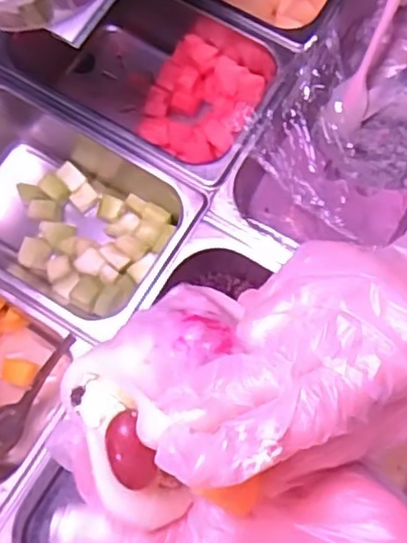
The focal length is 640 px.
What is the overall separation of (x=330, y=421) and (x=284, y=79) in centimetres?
42.4

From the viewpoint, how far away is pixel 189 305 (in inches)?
11.23

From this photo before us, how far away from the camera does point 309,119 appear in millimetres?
597

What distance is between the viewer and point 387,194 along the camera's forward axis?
60.2cm

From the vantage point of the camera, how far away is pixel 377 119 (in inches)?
26.55

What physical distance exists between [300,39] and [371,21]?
5.09 inches

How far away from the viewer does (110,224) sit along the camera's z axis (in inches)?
25.75

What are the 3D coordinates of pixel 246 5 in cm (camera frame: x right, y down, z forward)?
(4.5, -27.1, 63.6)

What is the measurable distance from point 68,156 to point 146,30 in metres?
0.16

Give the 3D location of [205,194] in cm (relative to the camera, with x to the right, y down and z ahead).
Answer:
(0.3, -6.9, 56.7)

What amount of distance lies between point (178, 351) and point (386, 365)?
0.08 meters

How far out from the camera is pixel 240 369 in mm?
235

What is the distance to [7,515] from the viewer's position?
52.0 centimetres

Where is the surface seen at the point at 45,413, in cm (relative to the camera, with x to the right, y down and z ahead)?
(-14.7, 13.2, 62.6)

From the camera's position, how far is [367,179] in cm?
66.3

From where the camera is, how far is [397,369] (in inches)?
8.83

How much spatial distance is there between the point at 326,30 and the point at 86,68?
26.2cm
